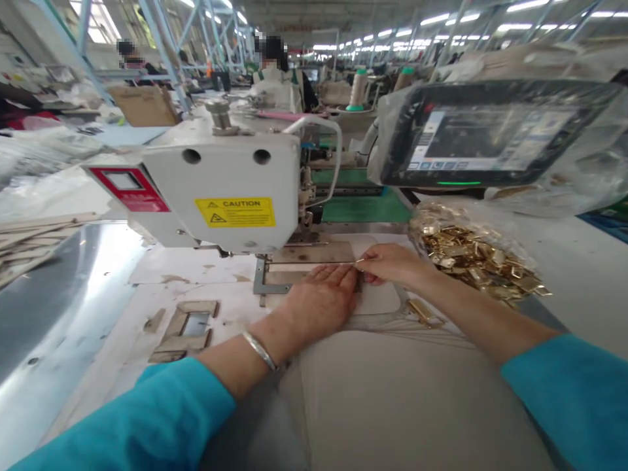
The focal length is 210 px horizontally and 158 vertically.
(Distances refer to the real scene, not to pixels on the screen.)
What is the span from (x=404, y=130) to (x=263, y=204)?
0.205 metres

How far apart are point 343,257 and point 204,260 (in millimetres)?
242

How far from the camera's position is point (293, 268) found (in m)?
0.343

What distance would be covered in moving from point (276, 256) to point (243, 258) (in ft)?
0.193

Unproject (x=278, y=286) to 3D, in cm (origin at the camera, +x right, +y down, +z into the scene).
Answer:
(-5.4, 10.4, 30.9)

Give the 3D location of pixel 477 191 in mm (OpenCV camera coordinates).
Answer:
(468, -170, 653)

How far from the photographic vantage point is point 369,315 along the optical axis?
0.959ft

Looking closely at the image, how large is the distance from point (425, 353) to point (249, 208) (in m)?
0.285

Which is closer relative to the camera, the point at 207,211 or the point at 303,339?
the point at 207,211

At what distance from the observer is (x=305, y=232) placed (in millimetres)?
407

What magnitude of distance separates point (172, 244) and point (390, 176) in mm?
295

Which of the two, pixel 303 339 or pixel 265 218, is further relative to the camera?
pixel 303 339

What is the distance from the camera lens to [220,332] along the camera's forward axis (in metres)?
0.254

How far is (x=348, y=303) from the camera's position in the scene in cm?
26.8

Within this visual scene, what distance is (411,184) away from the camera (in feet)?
1.006

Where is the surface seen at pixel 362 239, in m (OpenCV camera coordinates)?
(0.093, 0.012, 0.417)

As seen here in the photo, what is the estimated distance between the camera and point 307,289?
26.3 centimetres

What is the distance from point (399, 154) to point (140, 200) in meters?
0.288

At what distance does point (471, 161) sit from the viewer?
0.291 m

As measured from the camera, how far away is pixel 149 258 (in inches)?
13.20
